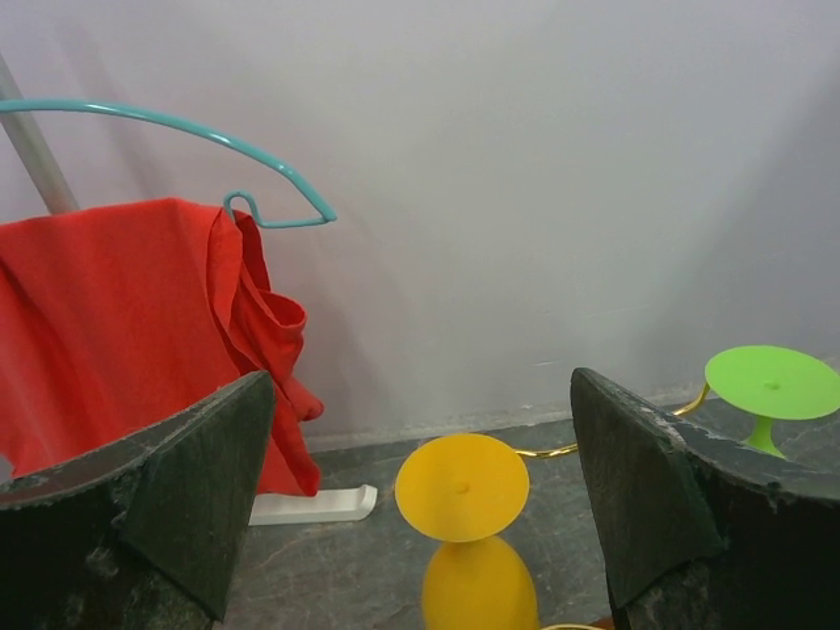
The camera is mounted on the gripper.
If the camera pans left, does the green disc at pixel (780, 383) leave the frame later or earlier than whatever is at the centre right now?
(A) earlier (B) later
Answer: (A) earlier
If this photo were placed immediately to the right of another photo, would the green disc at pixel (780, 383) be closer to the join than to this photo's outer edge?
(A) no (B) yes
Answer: (A) no
